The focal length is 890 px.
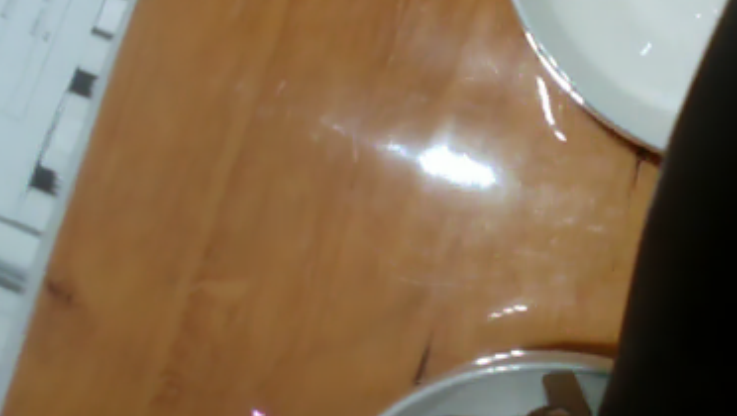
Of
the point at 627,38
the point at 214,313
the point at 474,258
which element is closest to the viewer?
the point at 627,38

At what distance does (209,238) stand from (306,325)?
0.182 ft

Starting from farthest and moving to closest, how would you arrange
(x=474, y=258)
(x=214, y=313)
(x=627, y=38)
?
(x=214, y=313)
(x=474, y=258)
(x=627, y=38)

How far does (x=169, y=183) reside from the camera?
39.3 cm

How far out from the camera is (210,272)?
0.389 m

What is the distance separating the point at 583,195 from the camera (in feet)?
1.160

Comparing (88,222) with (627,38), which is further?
(88,222)

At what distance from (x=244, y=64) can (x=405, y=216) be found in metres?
0.094

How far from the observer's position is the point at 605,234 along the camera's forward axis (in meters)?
0.352

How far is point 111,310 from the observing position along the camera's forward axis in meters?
0.399

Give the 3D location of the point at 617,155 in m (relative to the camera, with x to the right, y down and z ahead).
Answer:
(0.100, -0.021, 0.351)

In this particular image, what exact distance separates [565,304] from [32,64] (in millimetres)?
251

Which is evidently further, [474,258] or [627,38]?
[474,258]

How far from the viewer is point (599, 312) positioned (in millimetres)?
353

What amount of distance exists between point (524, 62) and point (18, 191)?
22.5 cm

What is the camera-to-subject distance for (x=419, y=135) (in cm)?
36.9

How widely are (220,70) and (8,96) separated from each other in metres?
0.096

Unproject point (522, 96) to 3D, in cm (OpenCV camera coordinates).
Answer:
(6.2, -4.6, 35.9)

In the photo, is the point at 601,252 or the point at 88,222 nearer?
the point at 601,252

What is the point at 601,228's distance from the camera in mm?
352

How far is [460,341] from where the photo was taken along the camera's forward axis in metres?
0.365

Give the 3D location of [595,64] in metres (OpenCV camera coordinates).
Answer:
(0.084, -0.054, 0.326)

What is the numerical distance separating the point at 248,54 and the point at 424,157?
0.286 ft
